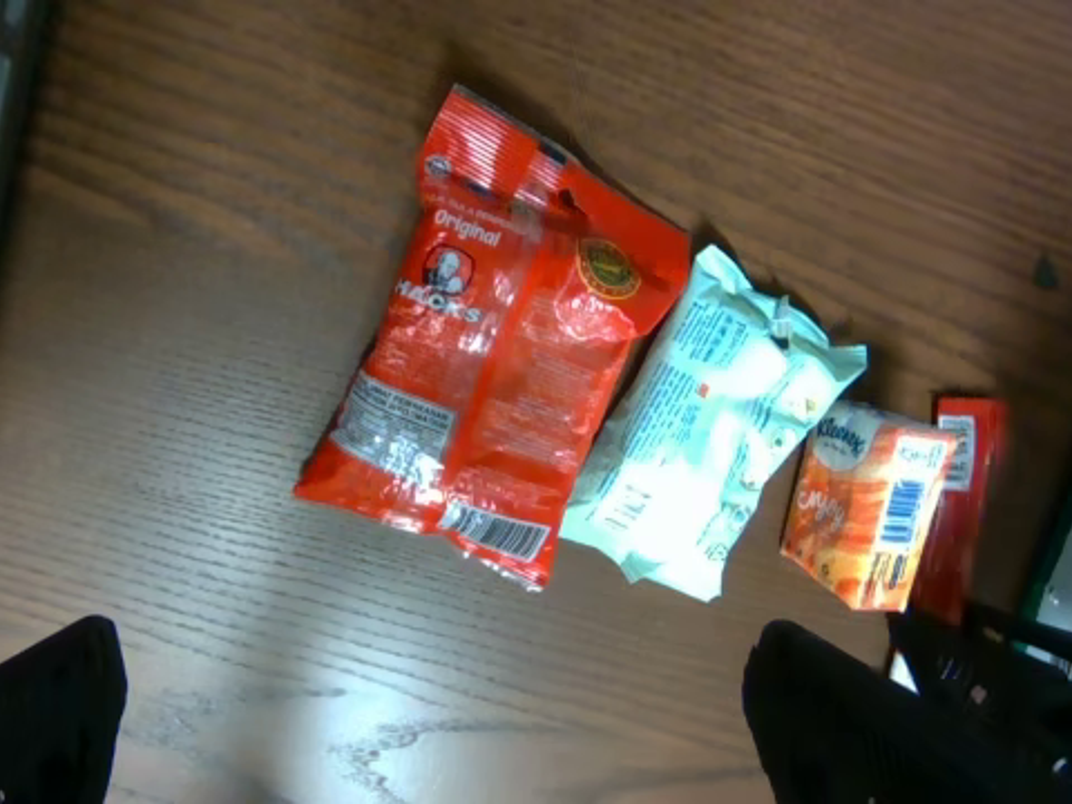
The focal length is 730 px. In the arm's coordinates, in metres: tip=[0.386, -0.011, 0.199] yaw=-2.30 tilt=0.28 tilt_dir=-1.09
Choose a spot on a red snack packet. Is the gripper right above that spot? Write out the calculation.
Red snack packet: at (972, 416)
Where the gripper would land: (378, 402)
Error right in the image ≈ 0.264 m
Error up in the image ≈ -0.015 m
Image right, in the arm's axes = (cos(yaw), sin(yaw)) = (cos(-2.30), sin(-2.30)) = (-0.666, -0.746)
Image up, in the arm's axes = (-sin(yaw), cos(yaw)) = (0.746, -0.666)
Move = error right · image right + error up · image up = 0.264 · (-0.666, -0.746) + (-0.015) · (0.746, -0.666) = (-0.187, -0.187) m
Goal = tip + move = (0.386, -0.011) + (-0.187, -0.187) = (0.199, -0.198) m
Length of the move = √((-0.187)² + (-0.187)²) = 0.264 m
Lined up (within 0.02 m)? 0.264 ≥ 0.02, so no
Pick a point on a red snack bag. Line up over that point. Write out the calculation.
Red snack bag: at (546, 266)
Where the gripper would land: (378, 402)
Error right in the image ≈ 0.059 m
Error up in the image ≈ 0.049 m
Image right, in the arm's axes = (cos(yaw), sin(yaw)) = (cos(-2.30), sin(-2.30)) = (-0.666, -0.746)
Image up, in the arm's axes = (-sin(yaw), cos(yaw)) = (0.746, -0.666)
Move = error right · image right + error up · image up = 0.059 · (-0.666, -0.746) + 0.049 · (0.746, -0.666) = (-0.003, -0.077) m
Goal = tip + move = (0.386, -0.011) + (-0.003, -0.077) = (0.383, -0.088) m
Length of the move = √((-0.003)² + (-0.077)²) = 0.077 m
Lined up before the move (within 0.02 m)? 0.077 ≥ 0.02, so no
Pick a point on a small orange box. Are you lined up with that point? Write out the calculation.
Small orange box: at (878, 456)
Where the gripper would land: (378, 402)
Error right in the image ≈ 0.187 m
Error up in the image ≈ -0.020 m
Image right, in the arm's axes = (cos(yaw), sin(yaw)) = (cos(-2.30), sin(-2.30)) = (-0.666, -0.746)
Image up, in the arm's axes = (-sin(yaw), cos(yaw)) = (0.746, -0.666)
Move = error right · image right + error up · image up = 0.187 · (-0.666, -0.746) + (-0.020) · (0.746, -0.666) = (-0.139, -0.126) m
Goal = tip + move = (0.386, -0.011) + (-0.139, -0.126) = (0.247, -0.137) m
Length of the move = √((-0.139)² + (-0.126)²) = 0.188 m
Lined up (within 0.02 m)? 0.188 ≥ 0.02, so no
